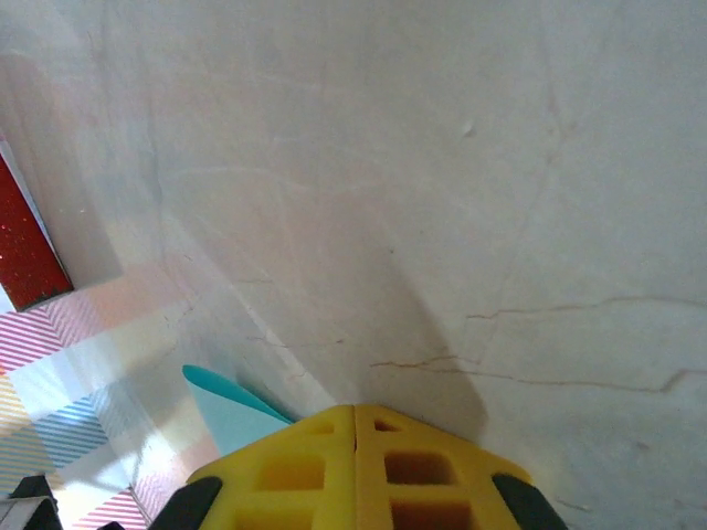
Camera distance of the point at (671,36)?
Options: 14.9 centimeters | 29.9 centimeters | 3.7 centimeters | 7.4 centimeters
3.7 centimeters
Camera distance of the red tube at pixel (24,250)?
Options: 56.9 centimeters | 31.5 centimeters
31.5 centimeters
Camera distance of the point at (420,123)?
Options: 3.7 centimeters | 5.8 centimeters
5.8 centimeters
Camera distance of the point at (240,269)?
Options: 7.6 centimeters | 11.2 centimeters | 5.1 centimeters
11.2 centimeters
